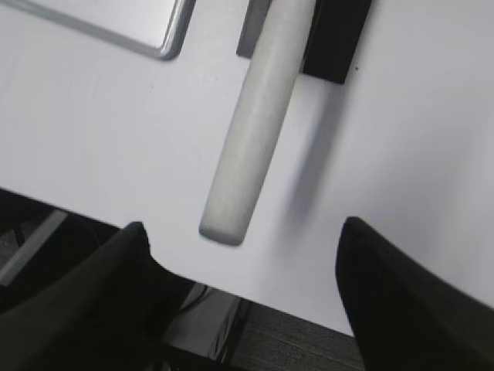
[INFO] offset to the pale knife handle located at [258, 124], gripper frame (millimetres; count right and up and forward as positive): [+5, +34, +24]
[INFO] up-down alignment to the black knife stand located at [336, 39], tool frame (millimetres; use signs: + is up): +48
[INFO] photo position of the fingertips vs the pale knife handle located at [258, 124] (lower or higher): lower
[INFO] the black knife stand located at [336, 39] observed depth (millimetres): 258
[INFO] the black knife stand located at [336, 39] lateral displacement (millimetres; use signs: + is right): +65
